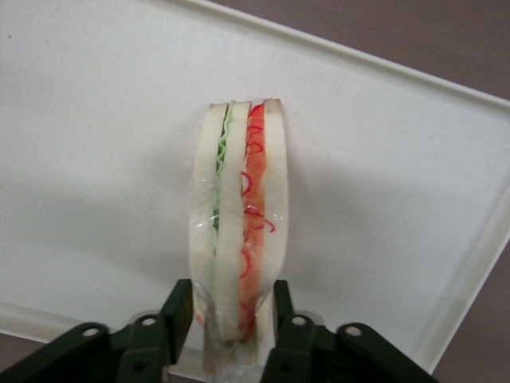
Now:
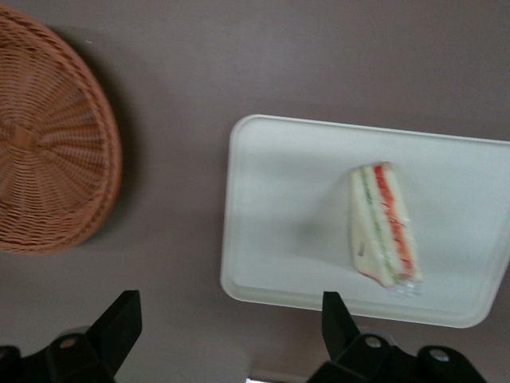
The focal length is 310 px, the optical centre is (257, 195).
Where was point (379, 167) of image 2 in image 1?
[260, 107]
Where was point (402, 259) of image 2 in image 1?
[241, 305]
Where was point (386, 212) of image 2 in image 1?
[243, 190]
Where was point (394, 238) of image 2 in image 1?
[243, 253]
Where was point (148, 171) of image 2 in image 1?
out of view
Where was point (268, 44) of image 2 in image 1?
out of view
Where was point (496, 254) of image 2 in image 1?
[446, 302]
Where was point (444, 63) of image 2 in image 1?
out of view
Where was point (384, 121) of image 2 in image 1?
[280, 16]
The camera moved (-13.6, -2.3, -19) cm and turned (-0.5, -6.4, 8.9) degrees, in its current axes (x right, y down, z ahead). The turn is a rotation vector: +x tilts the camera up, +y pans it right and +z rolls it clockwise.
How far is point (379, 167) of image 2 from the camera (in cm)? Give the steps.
Match in image 1: (260, 107)
Lens distortion: small
With the camera's turn undone = (260, 107) rotated by (0.5, 6.4, -8.9) degrees = (281, 102)
Shift in x = 281 - 379 = -98 px
Pixels from centre = 281 - 257 = 24 px
Depth = (focal length × move right - pixels from centre × move ahead) / shift = (310 × (-13.6) - 24 × (-19)) / (-98) = (-4216 - (-456)) / (-98) = -3760 / (-98) = 38.4 cm
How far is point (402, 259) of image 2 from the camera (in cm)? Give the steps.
Match in image 1: (241, 305)
Lens distortion: small
With the camera's turn undone = (241, 305) rotated by (0.5, 6.4, -8.9) degrees = (293, 301)
Shift in x = 293 - 402 = -109 px
Pixels from centre = 293 - 257 = 36 px
Depth = (focal length × move right - pixels from centre × move ahead) / shift = (310 × (-13.6) - 36 × (-19)) / (-109) = (-4216 - (-684)) / (-109) = -3532 / (-109) = 32.4 cm
